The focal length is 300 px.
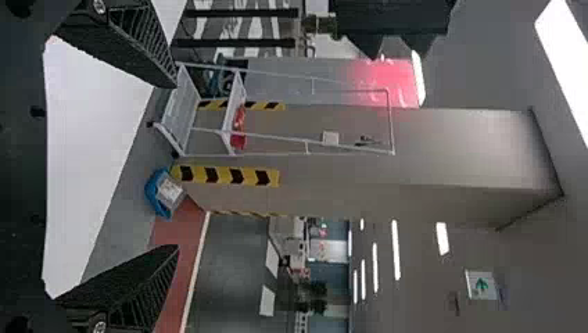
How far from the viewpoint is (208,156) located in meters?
2.24

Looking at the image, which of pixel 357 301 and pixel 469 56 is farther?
pixel 357 301

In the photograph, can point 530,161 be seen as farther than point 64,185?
Yes

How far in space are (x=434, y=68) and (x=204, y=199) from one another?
3.96 metres

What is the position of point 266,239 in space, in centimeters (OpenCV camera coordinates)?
(-67.9, 159.2, 647.2)

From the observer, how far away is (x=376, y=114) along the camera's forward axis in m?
2.37

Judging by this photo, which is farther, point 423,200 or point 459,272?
point 459,272

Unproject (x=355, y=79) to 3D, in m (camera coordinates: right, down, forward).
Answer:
(0.488, -0.730, 2.569)

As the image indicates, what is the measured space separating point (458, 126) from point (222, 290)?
312.7cm

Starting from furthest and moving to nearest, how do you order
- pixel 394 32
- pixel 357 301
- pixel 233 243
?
pixel 357 301
pixel 233 243
pixel 394 32

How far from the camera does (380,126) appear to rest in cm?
230.9

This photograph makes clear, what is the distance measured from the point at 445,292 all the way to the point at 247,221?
9.587 ft

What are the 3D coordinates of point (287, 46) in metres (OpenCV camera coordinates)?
(-0.075, -0.828, 2.096)

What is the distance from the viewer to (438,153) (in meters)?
2.16

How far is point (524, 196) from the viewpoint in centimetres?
206.6

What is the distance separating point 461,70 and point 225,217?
3387mm

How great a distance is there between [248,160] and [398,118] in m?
1.18

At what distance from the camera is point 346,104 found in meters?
2.43

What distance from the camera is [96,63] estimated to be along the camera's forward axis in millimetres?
412

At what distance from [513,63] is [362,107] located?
4.604ft

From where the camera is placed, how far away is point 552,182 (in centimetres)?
200.4

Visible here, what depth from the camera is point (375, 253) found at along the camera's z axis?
8.49 meters

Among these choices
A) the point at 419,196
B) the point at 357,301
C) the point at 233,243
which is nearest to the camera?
the point at 419,196
